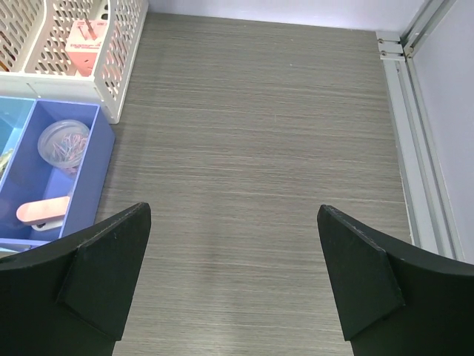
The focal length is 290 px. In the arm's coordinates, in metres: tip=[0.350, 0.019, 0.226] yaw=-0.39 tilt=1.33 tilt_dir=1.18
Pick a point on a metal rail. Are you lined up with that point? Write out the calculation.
Metal rail: pixel (404, 125)
Spot straight below the gripper: (230, 272)
Gap right in the image: about 0.270 m
Gap up in the image: about 0.225 m
Image right, in the arm's axes = (cos(yaw), sin(yaw)) = (cos(-0.39), sin(-0.39)) = (0.925, -0.380)
Image up, in the arm's axes = (-sin(yaw), cos(yaw)) = (0.380, 0.925)
Move = gap right * image right + gap up * image up = 0.270 * (0.925, -0.380) + 0.225 * (0.380, 0.925) = (0.335, 0.106) m
Target = tip + move = (0.350, 0.019) + (0.335, 0.106) = (0.685, 0.125) m
Distance to move = sqrt(0.335^2 + 0.106^2) = 0.351 m
Lined up (within 0.02 m)? 0.351 >= 0.02, so no
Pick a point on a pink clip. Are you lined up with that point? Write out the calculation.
Pink clip: pixel (44, 213)
Spot straight below the gripper: (230, 272)
Gap right in the image: about -0.204 m
Gap up in the image: about 0.052 m
Image right, in the arm's axes = (cos(yaw), sin(yaw)) = (cos(-0.39), sin(-0.39)) = (0.925, -0.380)
Image up, in the arm's axes = (-sin(yaw), cos(yaw)) = (0.380, 0.925)
Move = gap right * image right + gap up * image up = -0.204 * (0.925, -0.380) + 0.052 * (0.380, 0.925) = (-0.169, 0.126) m
Target = tip + move = (0.350, 0.019) + (-0.169, 0.126) = (0.181, 0.145) m
Distance to move = sqrt((-0.169)^2 + 0.126^2) = 0.211 m
Lined up (within 0.02 m)? 0.211 >= 0.02, so no
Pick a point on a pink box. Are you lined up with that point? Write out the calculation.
Pink box: pixel (84, 41)
Spot straight below the gripper: (230, 272)
Gap right in the image: about -0.202 m
Gap up in the image: about 0.284 m
Image right, in the arm's axes = (cos(yaw), sin(yaw)) = (cos(-0.39), sin(-0.39)) = (0.925, -0.380)
Image up, in the arm's axes = (-sin(yaw), cos(yaw)) = (0.380, 0.925)
Move = gap right * image right + gap up * image up = -0.202 * (0.925, -0.380) + 0.284 * (0.380, 0.925) = (-0.079, 0.339) m
Target = tip + move = (0.350, 0.019) + (-0.079, 0.339) = (0.271, 0.358) m
Distance to move = sqrt((-0.079)^2 + 0.339^2) = 0.348 m
Lined up (within 0.02 m)? 0.348 >= 0.02, so no
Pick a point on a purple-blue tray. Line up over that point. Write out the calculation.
Purple-blue tray: pixel (29, 170)
Spot straight below the gripper: (230, 272)
Gap right in the image: about -0.235 m
Gap up in the image: about 0.103 m
Image right, in the arm's axes = (cos(yaw), sin(yaw)) = (cos(-0.39), sin(-0.39)) = (0.925, -0.380)
Image up, in the arm's axes = (-sin(yaw), cos(yaw)) = (0.380, 0.925)
Move = gap right * image right + gap up * image up = -0.235 * (0.925, -0.380) + 0.103 * (0.380, 0.925) = (-0.178, 0.185) m
Target = tip + move = (0.350, 0.019) + (-0.178, 0.185) = (0.172, 0.204) m
Distance to move = sqrt((-0.178)^2 + 0.185^2) = 0.257 m
Lined up already (within 0.02 m)? 0.257 >= 0.02, so no
